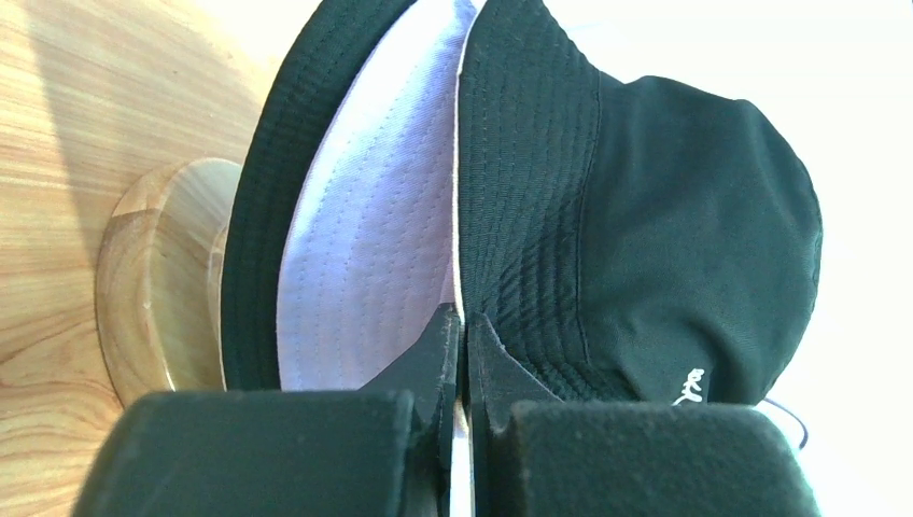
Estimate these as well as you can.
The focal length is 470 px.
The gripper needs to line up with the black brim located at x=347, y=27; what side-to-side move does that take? 3.6 centimeters left.
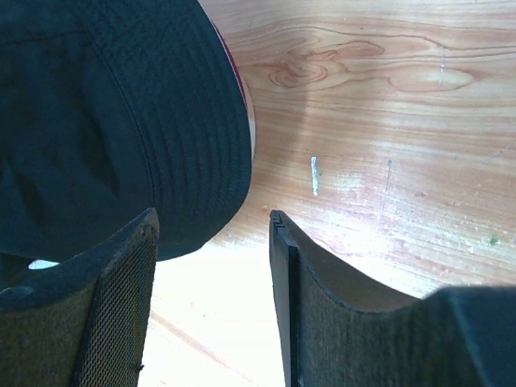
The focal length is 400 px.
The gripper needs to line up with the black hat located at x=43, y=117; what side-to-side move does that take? 7.5 centimeters left.
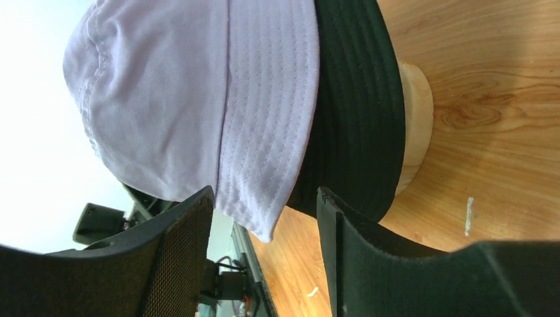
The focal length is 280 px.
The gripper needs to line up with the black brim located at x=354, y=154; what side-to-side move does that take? 5.0 centimeters right.
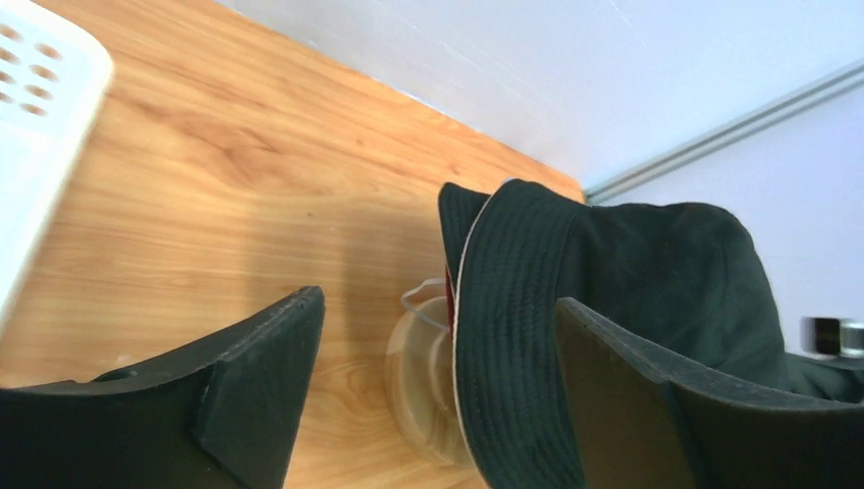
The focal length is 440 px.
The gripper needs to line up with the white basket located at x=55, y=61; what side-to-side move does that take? 18.3 centimeters left.
